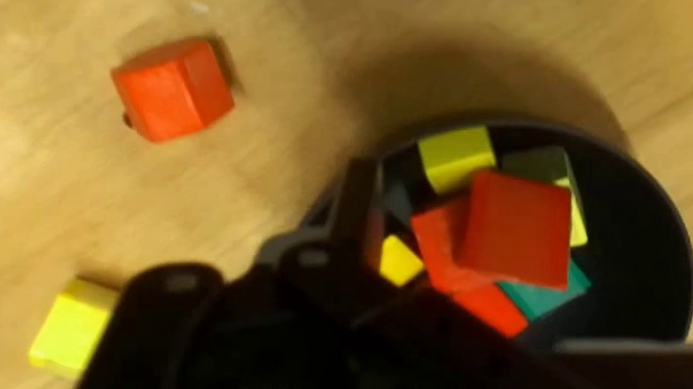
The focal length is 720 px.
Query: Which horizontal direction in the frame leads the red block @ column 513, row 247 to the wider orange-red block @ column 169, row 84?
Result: Left.
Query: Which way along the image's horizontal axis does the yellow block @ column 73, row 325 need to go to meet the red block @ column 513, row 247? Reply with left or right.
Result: Right.
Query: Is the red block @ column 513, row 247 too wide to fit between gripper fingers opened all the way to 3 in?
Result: No.
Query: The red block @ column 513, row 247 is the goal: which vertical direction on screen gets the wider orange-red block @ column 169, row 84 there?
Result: Down.
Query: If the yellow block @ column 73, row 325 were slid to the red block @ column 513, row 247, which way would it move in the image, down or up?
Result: Up.
